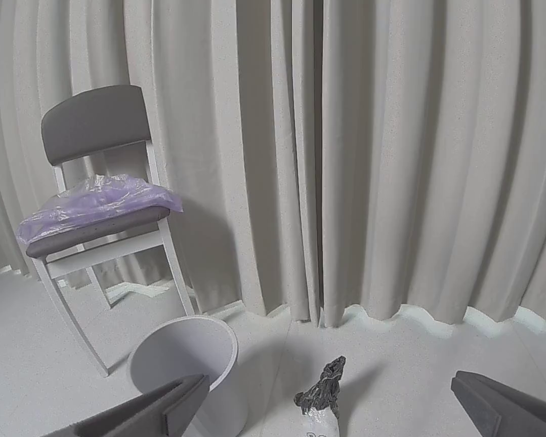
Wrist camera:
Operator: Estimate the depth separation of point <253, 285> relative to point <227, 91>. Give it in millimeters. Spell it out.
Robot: One hundred eighty-one millimetres.
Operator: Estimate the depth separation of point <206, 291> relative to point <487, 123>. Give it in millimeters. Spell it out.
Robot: Four hundred two millimetres.
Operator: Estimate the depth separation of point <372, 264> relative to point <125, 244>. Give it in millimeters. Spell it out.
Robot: One hundred one millimetres.
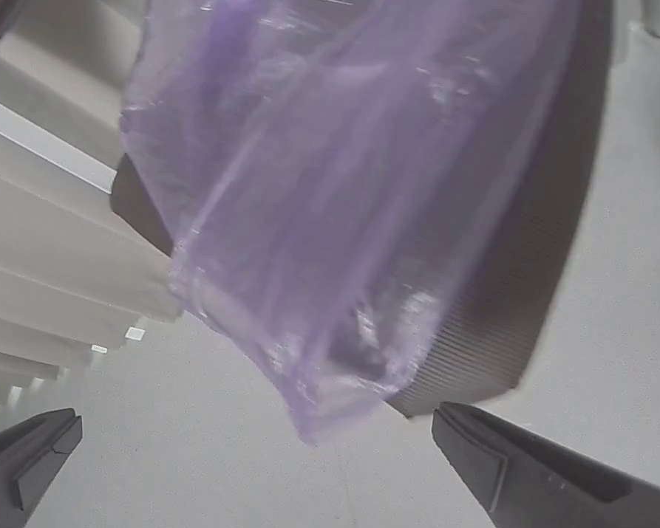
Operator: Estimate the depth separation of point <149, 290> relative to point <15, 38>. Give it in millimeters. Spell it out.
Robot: Four hundred fifty-two millimetres.
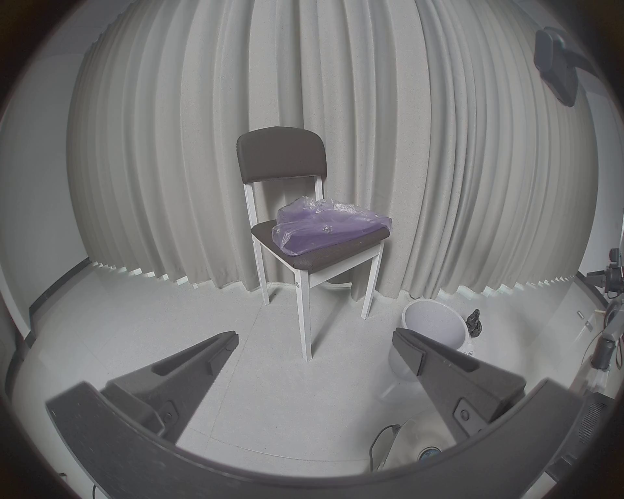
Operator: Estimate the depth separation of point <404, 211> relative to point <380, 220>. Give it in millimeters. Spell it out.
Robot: One hundred eleven millimetres.
